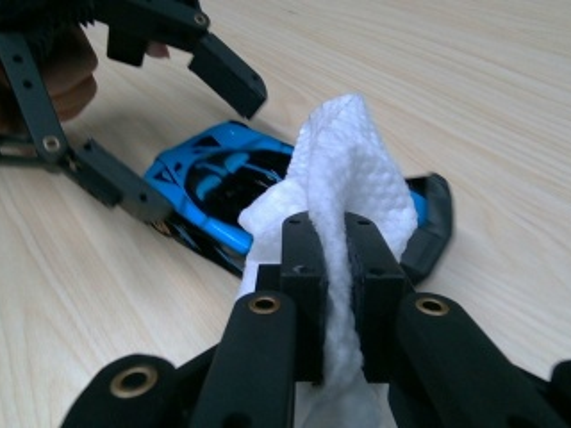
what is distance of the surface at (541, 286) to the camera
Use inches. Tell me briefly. Roughly 5.9 inches from the viewpoint.
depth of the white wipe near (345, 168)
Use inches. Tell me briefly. 4.0 inches from the camera.
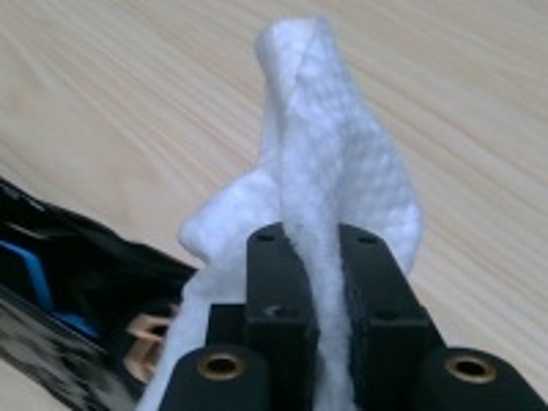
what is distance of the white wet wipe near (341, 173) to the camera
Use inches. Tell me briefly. Roughly 4.4 inches from the viewpoint.
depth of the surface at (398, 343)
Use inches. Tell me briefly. 3.0 inches from the camera.
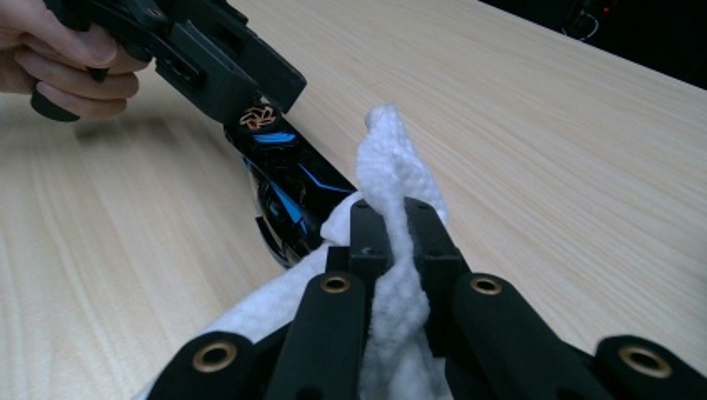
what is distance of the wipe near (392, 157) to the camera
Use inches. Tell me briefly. Roughly 3.8 inches from the viewpoint.
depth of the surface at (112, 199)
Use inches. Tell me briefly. 8.2 inches from the camera.
